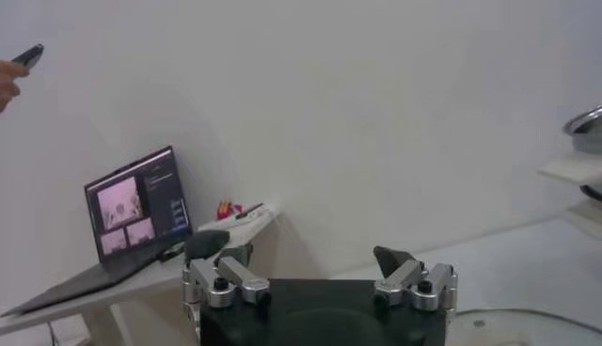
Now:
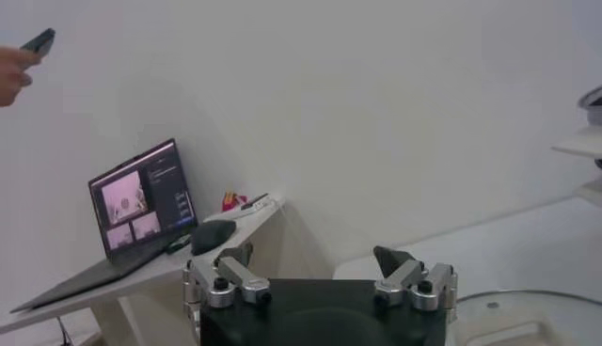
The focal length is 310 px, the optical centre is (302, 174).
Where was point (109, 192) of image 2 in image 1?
[105, 197]
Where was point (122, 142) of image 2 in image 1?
[120, 148]
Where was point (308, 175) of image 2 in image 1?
[303, 186]
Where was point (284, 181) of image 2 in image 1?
[279, 192]
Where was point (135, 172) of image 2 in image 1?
[132, 178]
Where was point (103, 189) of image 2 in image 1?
[99, 194]
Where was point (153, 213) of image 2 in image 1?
[148, 220]
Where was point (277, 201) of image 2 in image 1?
[271, 211]
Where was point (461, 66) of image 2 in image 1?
[454, 85]
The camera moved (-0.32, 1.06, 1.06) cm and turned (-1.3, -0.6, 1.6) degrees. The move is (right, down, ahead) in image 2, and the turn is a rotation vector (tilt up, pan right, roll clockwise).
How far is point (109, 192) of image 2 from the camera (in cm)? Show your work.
Match in image 1: (105, 197)
Lens distortion: small
Corrected for the turn = (105, 197) rotated by (1.3, 0.6, -1.6) degrees = (110, 195)
Disparity in y = 195 - 192 = 3 px, too small to triangulate
Estimated depth: about 88.6 cm
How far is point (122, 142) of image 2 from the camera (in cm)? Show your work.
Match in image 1: (120, 148)
Lens distortion: small
Corrected for the turn = (120, 148) rotated by (1.3, 0.6, -1.6) degrees = (123, 146)
Disparity in y = 146 - 142 = 4 px, too small to triangulate
Estimated depth: about 88.1 cm
